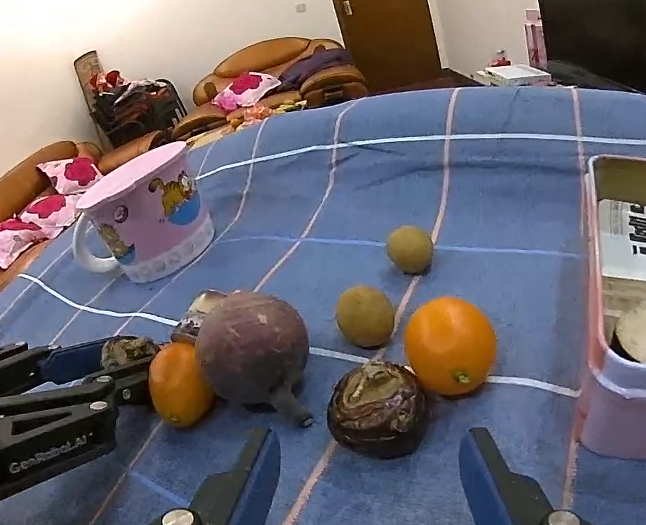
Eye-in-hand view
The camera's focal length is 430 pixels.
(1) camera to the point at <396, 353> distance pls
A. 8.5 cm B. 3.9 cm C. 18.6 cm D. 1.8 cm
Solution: C
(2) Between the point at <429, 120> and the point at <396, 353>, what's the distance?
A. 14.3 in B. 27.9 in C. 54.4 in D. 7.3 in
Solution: D
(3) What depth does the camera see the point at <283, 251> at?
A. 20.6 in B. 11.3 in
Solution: B
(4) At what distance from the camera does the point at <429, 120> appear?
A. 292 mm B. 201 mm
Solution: A
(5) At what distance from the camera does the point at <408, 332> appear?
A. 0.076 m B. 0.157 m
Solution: B
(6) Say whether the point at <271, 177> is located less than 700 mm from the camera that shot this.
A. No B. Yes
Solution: B
